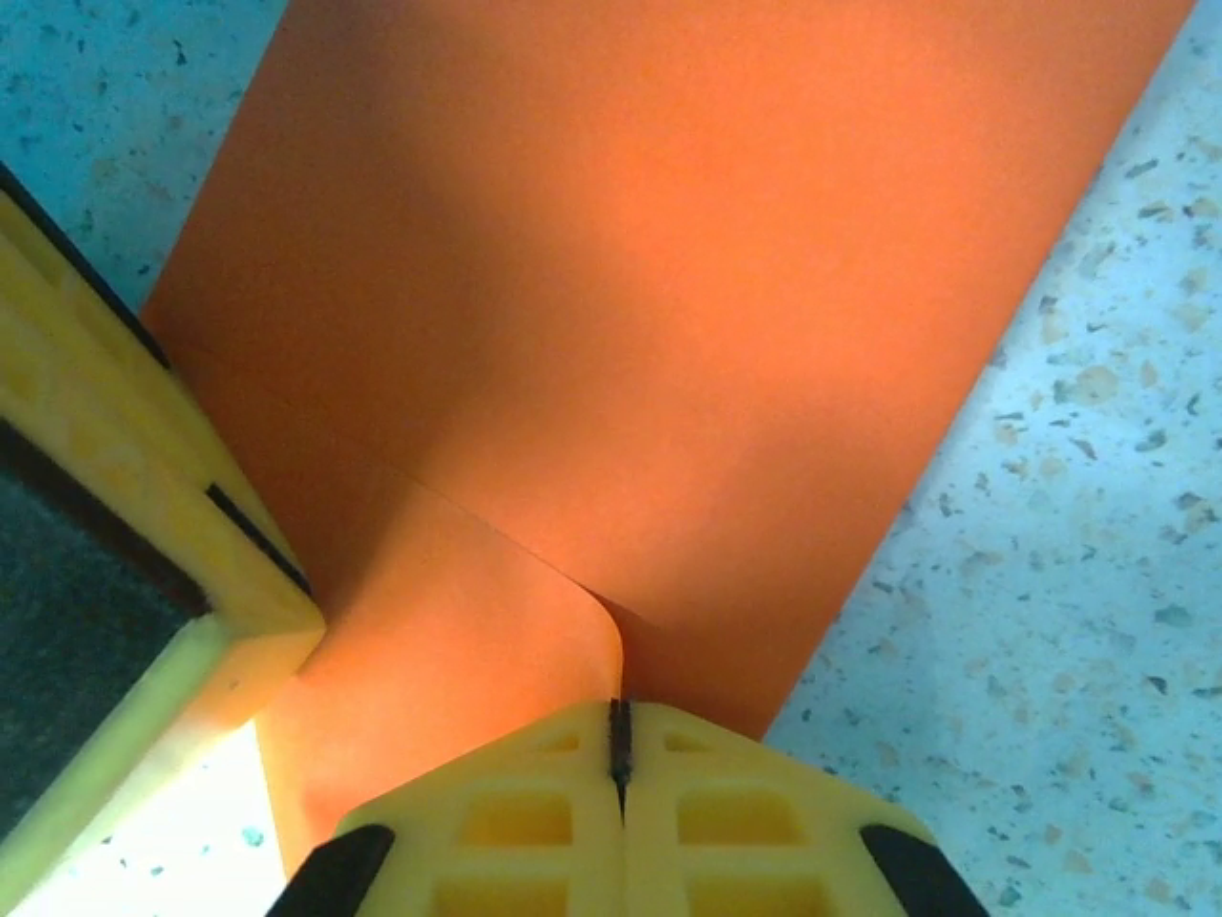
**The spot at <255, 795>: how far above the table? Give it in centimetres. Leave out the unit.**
0.0

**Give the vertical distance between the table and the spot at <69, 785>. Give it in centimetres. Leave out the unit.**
4.3

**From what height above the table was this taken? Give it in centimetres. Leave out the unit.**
9.4

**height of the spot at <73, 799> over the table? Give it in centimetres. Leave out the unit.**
4.2

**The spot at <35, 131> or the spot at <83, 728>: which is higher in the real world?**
spot at <83, 728>

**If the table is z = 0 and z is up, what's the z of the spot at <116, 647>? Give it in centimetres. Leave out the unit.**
4.5

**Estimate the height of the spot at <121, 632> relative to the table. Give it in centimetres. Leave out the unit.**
4.6

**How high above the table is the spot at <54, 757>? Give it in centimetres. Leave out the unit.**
4.5

